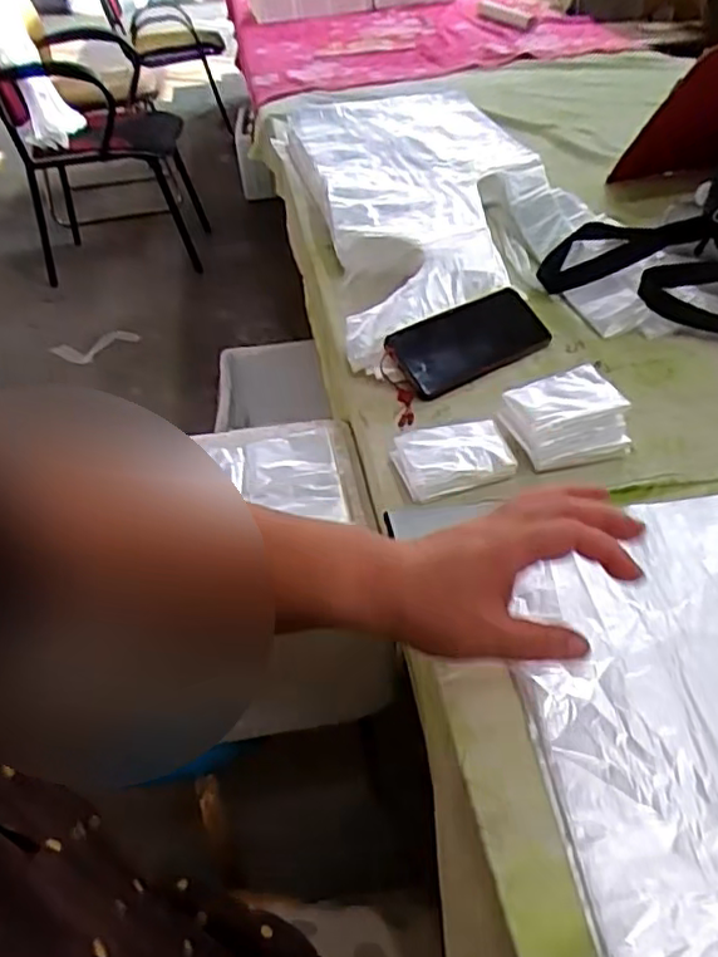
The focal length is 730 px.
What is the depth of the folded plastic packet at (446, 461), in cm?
62.3
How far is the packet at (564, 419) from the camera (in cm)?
62.3
